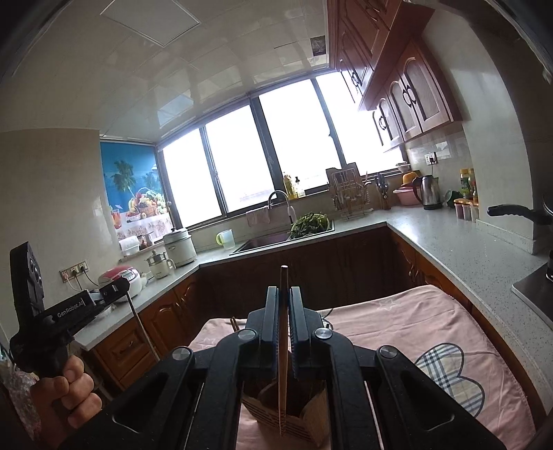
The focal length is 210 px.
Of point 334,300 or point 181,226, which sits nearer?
point 334,300

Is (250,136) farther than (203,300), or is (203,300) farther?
(250,136)

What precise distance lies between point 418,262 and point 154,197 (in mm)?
2527

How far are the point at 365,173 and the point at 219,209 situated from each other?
1.57 meters

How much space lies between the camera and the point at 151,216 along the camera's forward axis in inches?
80.12

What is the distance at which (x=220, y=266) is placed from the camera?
157.9cm

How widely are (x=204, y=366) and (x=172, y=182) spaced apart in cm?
276.2

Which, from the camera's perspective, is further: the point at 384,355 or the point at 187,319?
the point at 187,319

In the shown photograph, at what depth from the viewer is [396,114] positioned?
104.5cm

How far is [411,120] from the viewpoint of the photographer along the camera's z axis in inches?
36.14

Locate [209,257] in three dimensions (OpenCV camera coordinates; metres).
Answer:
(-0.620, 0.171, 1.789)

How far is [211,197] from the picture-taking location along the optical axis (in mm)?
2302

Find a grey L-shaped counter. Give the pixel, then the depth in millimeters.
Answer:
(460, 249), 555 millimeters

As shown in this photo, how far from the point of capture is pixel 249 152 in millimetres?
2103

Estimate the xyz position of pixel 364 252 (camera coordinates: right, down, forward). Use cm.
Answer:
(54.6, 10.0, 131.8)

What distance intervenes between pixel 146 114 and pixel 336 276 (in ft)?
7.34

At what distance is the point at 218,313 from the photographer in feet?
5.53

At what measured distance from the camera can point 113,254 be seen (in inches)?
53.63
